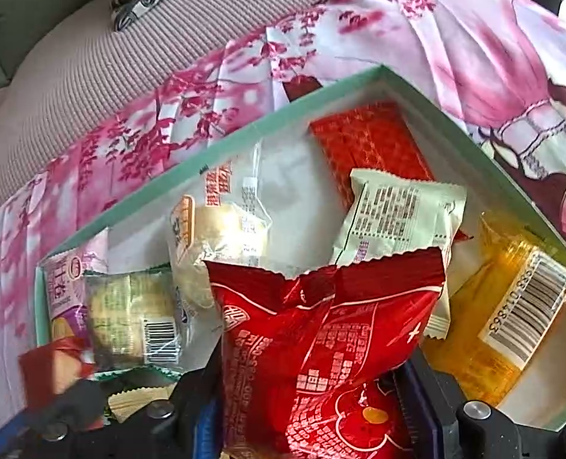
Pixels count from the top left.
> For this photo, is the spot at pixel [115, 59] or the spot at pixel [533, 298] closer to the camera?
I'd say the spot at pixel [533, 298].
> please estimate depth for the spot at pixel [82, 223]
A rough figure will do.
Approximately 28 cm.
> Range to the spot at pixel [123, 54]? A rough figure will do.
Maybe 39 cm.
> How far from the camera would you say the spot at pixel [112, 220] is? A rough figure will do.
Maybe 24 cm.
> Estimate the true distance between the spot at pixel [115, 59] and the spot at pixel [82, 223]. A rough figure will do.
approx 24 cm
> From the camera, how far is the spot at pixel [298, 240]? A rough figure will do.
It's roughly 21 cm from the lens.
